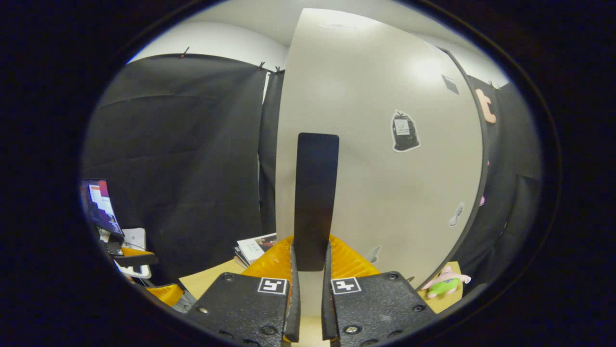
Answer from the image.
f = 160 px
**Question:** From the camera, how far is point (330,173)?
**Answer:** About 11.9 cm

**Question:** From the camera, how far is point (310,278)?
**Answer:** About 18.2 cm

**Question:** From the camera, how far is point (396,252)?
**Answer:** About 16.4 cm

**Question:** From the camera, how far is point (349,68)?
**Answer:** About 15.5 cm

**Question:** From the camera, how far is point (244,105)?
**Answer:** About 55.8 cm

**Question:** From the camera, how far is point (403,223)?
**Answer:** About 15.9 cm

